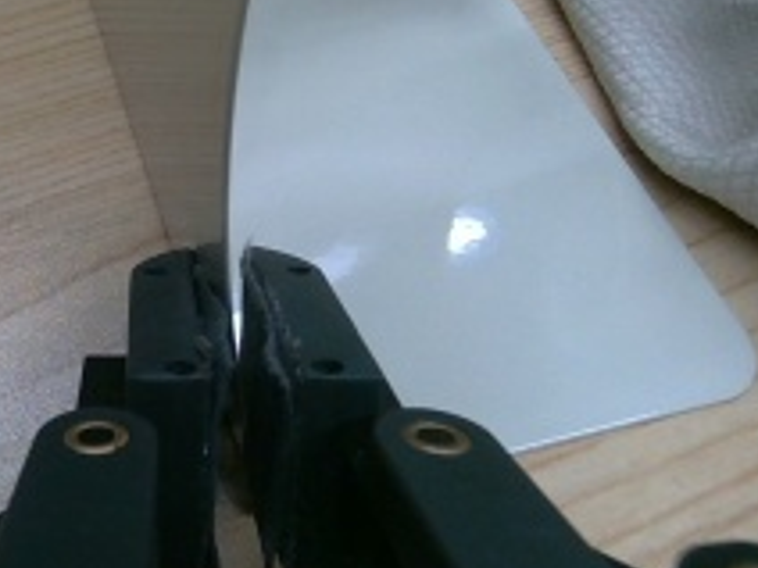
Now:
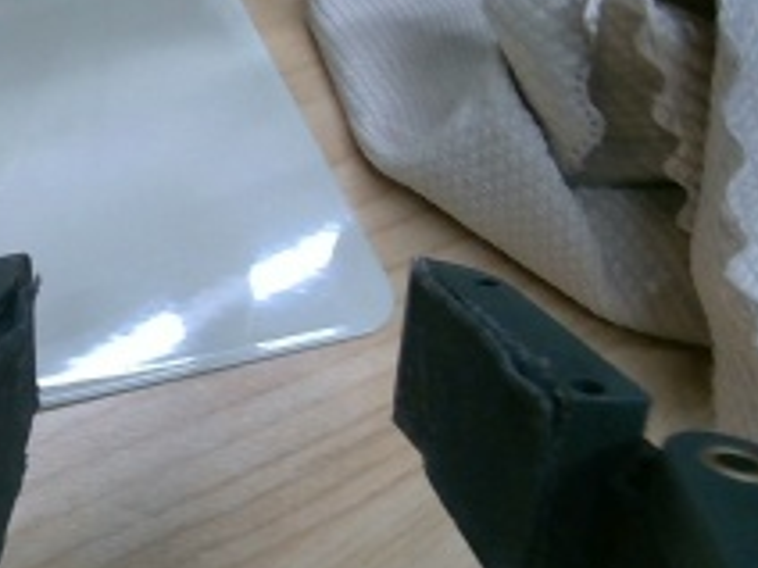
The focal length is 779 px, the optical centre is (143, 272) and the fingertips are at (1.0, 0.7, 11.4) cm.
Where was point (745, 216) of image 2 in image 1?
out of view
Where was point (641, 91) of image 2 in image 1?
out of view
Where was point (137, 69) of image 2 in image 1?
[366, 45]
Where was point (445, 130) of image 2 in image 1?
out of view
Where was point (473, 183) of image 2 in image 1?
out of view
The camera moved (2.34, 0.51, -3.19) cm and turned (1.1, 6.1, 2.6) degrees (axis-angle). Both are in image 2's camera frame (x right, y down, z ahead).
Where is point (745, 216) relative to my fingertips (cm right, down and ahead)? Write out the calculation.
In image 1: out of view, so can't triangulate
Estimated depth: about 13.1 cm
Right of the camera = (x - centre x) * depth / focal length = (745 - 143) * 13.1 / 779 = 10.1 cm
Down from the camera = (y - centre y) * depth / focal length = (216 - 272) * 13.1 / 779 = -0.9 cm
Offset = (right, down, depth) - fingertips = (10.1, -0.9, 13.1) - (1.0, 0.7, 11.4) = (9.1, -1.6, 1.7) cm
Between the fingers? no
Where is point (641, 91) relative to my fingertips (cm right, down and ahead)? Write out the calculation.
In image 1: out of view, so can't triangulate
Estimated depth: about 15.0 cm
Right of the camera = (x - centre x) * depth / focal length = (641 - 143) * 15.0 / 779 = 9.6 cm
Down from the camera = (y - centre y) * depth / focal length = (91 - 272) * 15.0 / 779 = -3.5 cm
Offset = (right, down, depth) - fingertips = (9.6, -3.5, 15.0) - (1.0, 0.7, 11.4) = (8.6, -4.2, 3.6) cm
Between the fingers? no
